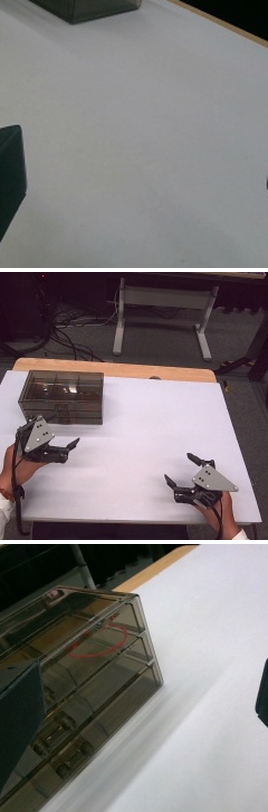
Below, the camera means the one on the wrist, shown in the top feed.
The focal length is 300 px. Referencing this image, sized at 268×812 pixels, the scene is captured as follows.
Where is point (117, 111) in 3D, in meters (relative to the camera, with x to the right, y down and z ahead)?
(-0.013, -0.017, 0.231)

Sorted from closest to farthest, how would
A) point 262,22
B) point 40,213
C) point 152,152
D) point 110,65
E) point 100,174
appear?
point 40,213
point 100,174
point 152,152
point 110,65
point 262,22

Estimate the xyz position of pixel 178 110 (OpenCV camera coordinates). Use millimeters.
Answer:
(37, -20, 253)

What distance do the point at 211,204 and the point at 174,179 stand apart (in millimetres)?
26

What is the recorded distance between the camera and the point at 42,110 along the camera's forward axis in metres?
0.210

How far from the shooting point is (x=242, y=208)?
7.44 inches

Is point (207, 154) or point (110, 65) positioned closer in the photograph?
point (207, 154)

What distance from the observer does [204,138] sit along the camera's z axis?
0.765 feet

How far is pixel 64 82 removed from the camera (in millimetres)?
242

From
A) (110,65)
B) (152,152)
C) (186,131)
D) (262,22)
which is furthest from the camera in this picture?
(262,22)

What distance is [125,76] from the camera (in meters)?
0.273

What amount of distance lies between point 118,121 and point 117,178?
54 millimetres

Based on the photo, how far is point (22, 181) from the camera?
93 mm

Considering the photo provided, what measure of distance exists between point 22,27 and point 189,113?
189mm

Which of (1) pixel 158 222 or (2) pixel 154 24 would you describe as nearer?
(1) pixel 158 222

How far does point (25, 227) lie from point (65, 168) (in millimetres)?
42

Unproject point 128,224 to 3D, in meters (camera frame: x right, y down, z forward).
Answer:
(-0.003, 0.047, 0.160)

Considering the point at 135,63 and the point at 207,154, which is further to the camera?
the point at 135,63

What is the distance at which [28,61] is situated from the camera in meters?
0.252

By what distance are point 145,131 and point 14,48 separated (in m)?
0.145

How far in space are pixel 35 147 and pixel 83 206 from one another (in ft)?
0.164

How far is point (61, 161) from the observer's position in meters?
0.180

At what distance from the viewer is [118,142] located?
0.673 ft
